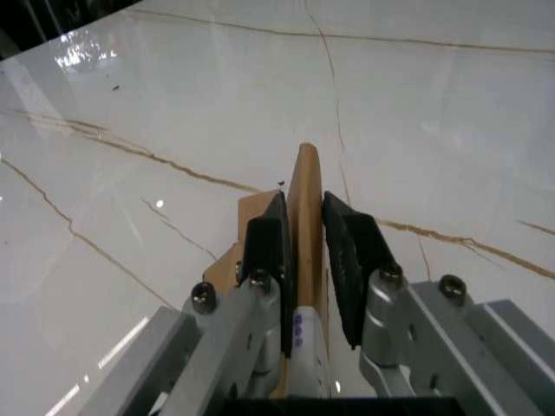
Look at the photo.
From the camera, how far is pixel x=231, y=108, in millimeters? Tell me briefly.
Pixel x=231, y=108 sits 351 mm from the camera.
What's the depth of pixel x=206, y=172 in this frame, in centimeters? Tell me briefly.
The distance between the lens and pixel x=206, y=172 is 28.2 cm.
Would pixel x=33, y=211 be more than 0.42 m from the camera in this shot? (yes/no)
No
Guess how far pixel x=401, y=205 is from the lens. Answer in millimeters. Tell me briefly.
Pixel x=401, y=205 lies at roughly 219 mm from the camera.
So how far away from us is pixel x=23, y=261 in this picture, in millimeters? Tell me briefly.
Relative to the camera, pixel x=23, y=261 sits at a depth of 247 mm.
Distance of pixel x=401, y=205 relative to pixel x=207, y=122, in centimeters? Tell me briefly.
The Euclidean distance from pixel x=207, y=122 to pixel x=401, y=205 measures 23.0 cm.
